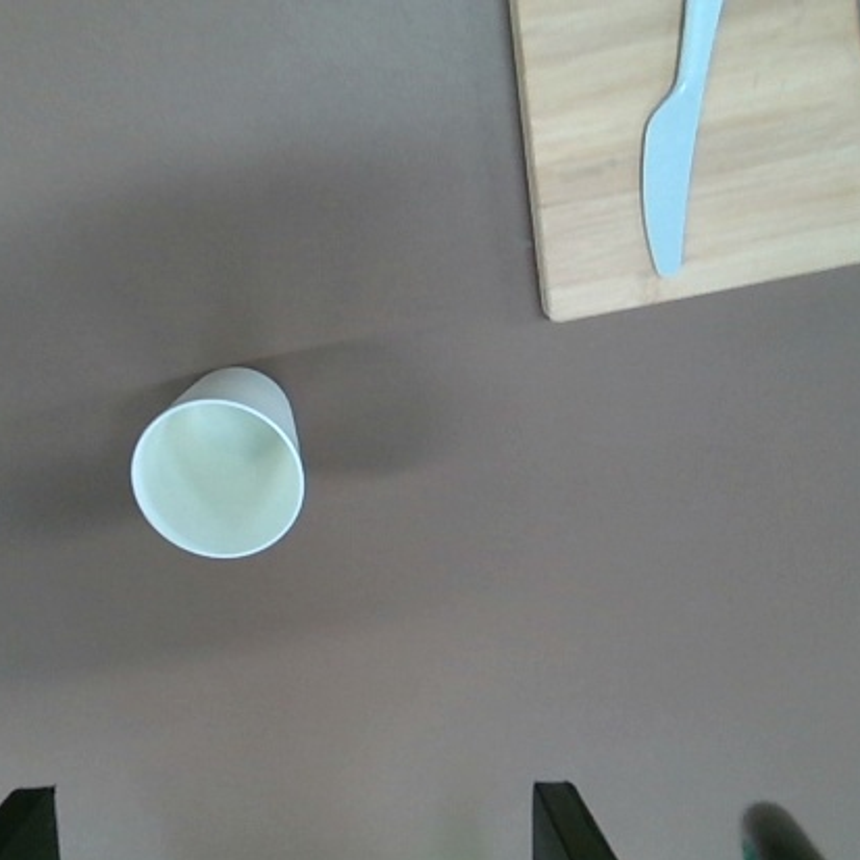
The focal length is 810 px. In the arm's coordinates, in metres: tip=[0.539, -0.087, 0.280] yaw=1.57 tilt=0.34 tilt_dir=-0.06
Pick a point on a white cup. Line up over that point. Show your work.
White cup: at (215, 467)
Going straight down, the gripper lands at: (331, 379)
Error right in the image ~ -0.061 m
Error up in the image ~ -0.042 m
Image right, in the arm's axes = (cos(yaw), sin(yaw)) = (cos(1.57), sin(1.57)) = (0.001, 1.000)
Image up, in the arm's axes = (-sin(yaw), cos(yaw)) = (-1.000, 0.001)
Move = error right * image right + error up * image up = -0.061 * (0.001, 1.000) + (-0.042) * (-1.000, 0.001) = (0.042, -0.061) m
Goal = tip + move = (0.539, -0.087) + (0.042, -0.061) = (0.581, -0.148) m
Length of the move = sqrt(0.042**2 + (-0.061)**2) = 0.074 m
Lined up already (within 0.02 m)? 0.074 >= 0.02, so no
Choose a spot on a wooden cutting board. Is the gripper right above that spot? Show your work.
Wooden cutting board: at (817, 175)
Going straight down, the gripper lands at: (331, 379)
Error right in the image ~ 0.223 m
Error up in the image ~ 0.098 m
Image right, in the arm's axes = (cos(yaw), sin(yaw)) = (cos(1.57), sin(1.57)) = (0.001, 1.000)
Image up, in the arm's axes = (-sin(yaw), cos(yaw)) = (-1.000, 0.001)
Move = error right * image right + error up * image up = 0.223 * (0.001, 1.000) + 0.098 * (-1.000, 0.001) = (-0.098, 0.223) m
Goal = tip + move = (0.539, -0.087) + (-0.098, 0.223) = (0.441, 0.136) m
Length of the move = sqrt((-0.098)**2 + 0.223**2) = 0.244 m
Lined up (within 0.02 m)? 0.244 >= 0.02, so no
